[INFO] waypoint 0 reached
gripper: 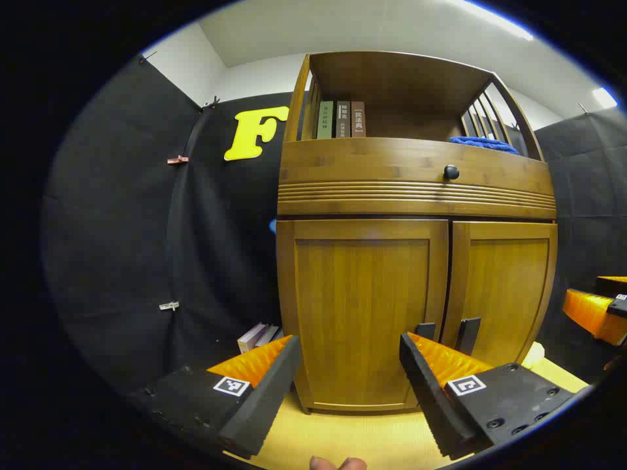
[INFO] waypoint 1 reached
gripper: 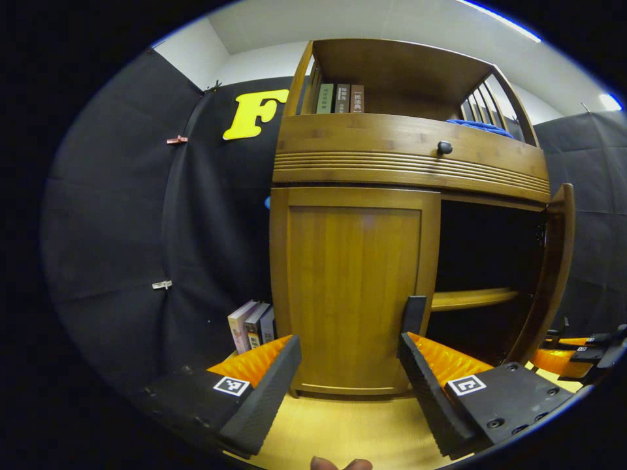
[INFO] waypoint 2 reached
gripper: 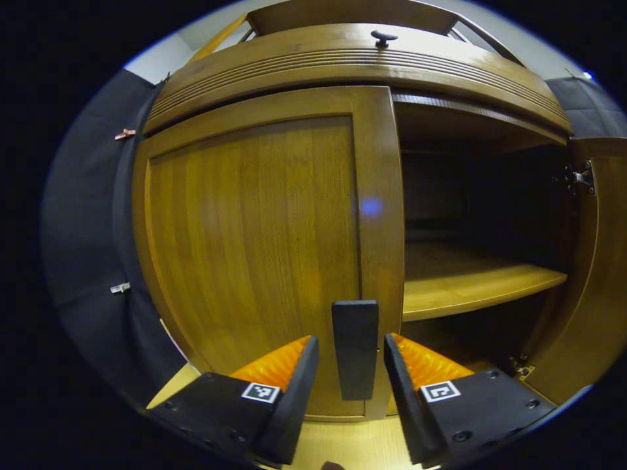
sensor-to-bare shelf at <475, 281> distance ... 19.4 centimetres.
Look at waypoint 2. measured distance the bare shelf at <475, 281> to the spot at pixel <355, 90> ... 26.8 centimetres.
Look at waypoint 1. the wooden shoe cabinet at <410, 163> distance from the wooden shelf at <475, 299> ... 32.5 centimetres.
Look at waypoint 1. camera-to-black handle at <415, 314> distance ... 27.8 centimetres.
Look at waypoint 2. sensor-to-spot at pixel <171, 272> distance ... 18.7 centimetres.
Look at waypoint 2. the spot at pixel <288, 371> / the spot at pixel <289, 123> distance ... 19.2 centimetres.
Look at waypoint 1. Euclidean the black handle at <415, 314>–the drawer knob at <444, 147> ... 31.1 centimetres.
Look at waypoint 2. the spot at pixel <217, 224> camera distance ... 16.9 centimetres.
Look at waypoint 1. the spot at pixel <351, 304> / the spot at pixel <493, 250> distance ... 47.5 centimetres.
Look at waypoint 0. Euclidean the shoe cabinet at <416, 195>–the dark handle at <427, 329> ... 24.1 centimetres.
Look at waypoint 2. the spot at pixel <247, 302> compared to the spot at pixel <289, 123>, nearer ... The spot at pixel <289, 123>.
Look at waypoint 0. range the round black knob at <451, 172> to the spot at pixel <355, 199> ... 16.2 centimetres.
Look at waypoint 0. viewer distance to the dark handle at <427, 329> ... 25.6 centimetres.
